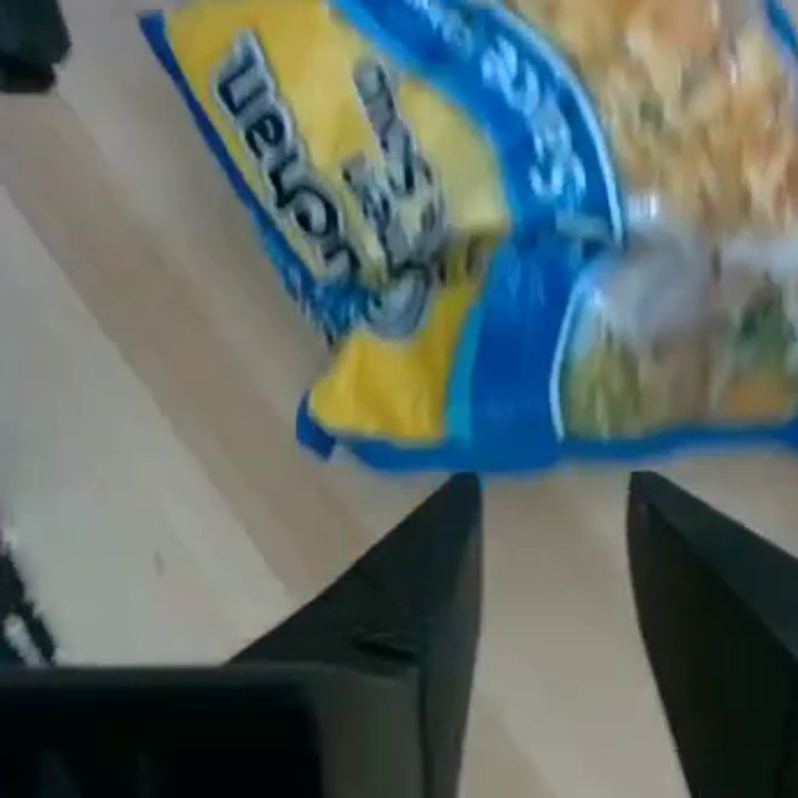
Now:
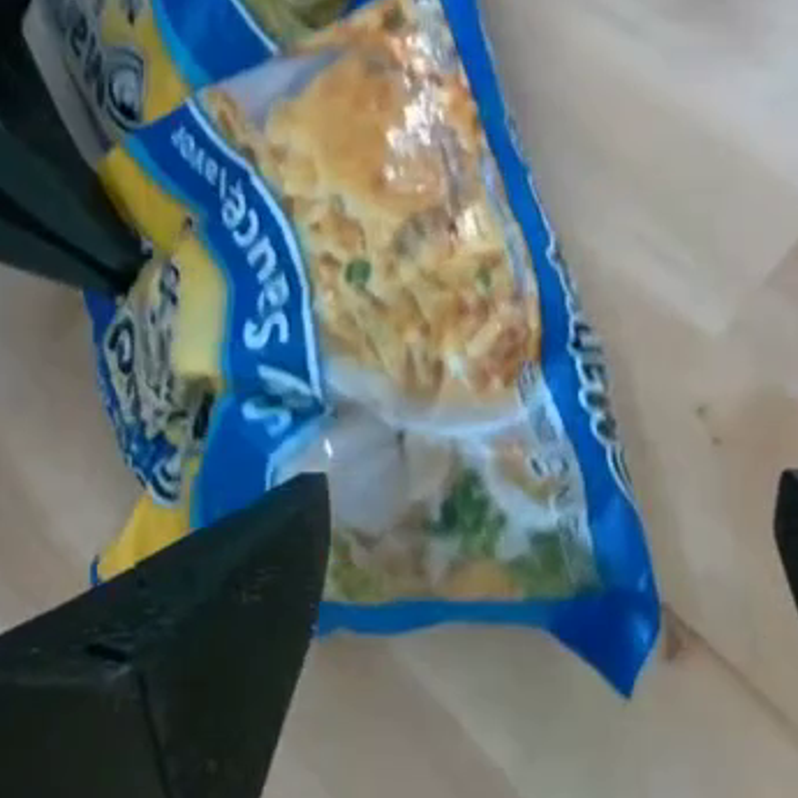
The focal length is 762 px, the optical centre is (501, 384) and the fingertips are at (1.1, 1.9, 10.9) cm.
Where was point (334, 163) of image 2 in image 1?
[610, 6]
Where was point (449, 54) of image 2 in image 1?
out of view
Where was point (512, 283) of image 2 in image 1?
[796, 117]
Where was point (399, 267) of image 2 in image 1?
[689, 107]
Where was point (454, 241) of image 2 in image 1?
[739, 81]
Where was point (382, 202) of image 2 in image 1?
[664, 47]
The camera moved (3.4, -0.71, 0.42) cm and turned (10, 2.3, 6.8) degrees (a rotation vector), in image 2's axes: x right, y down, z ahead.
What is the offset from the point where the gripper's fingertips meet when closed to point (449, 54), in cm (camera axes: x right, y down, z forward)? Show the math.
Same point in image 1: out of view, so can't triangulate
Depth by eye: about 14.8 cm
Right of the camera = (x - centre x) * depth / focal length = (449 - 501) * 14.8 / 762 = -1.0 cm
Down from the camera = (y - centre y) * depth / focal length = (54 - 384) * 14.8 / 762 = -6.4 cm
From the fingertips = (right, down, depth) - fingertips = (-1.0, -6.4, 14.8) - (1.1, 1.9, 10.9) = (-2.1, -8.3, 3.9) cm
If I closed now, would that point be between the fingertips? no
